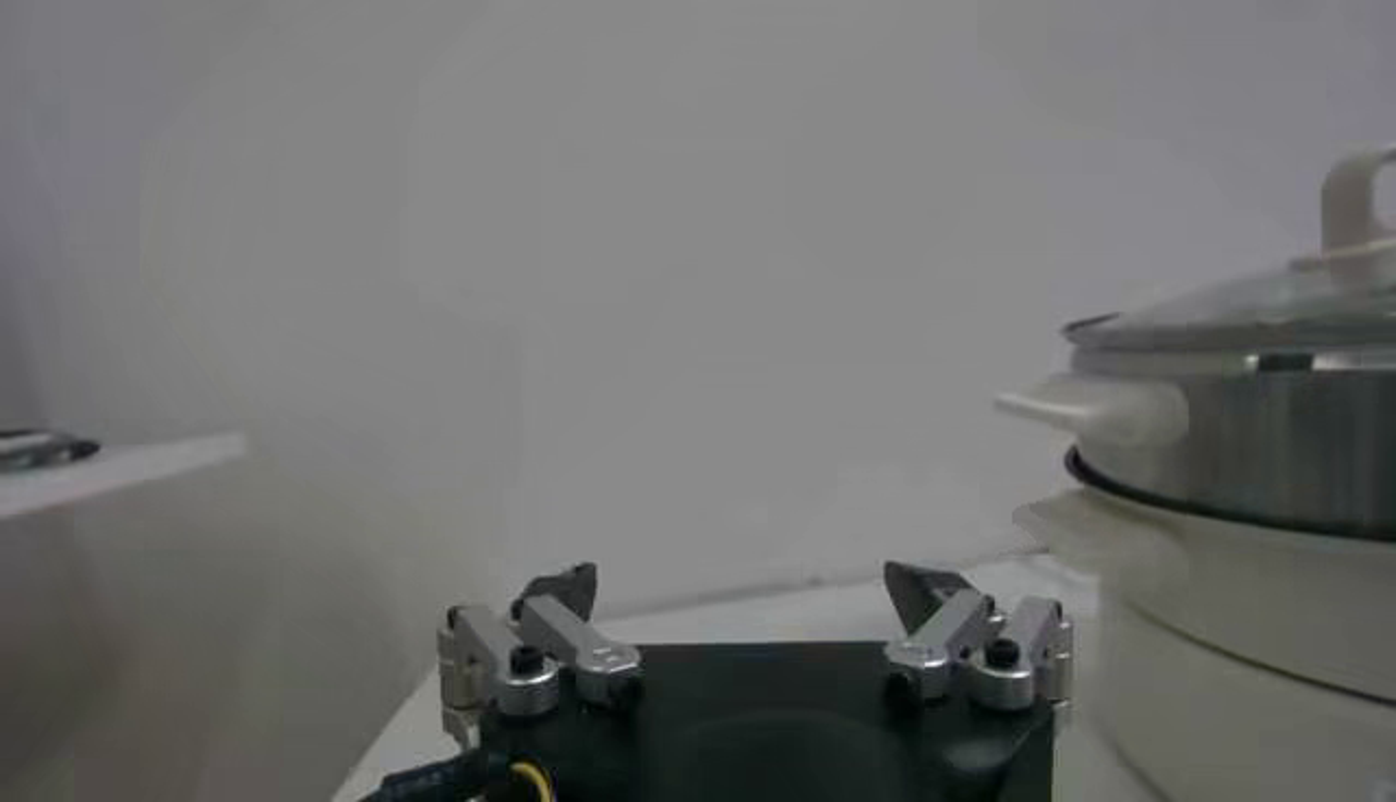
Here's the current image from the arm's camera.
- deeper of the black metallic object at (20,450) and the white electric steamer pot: the black metallic object
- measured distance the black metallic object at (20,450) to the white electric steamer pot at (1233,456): 66.4cm
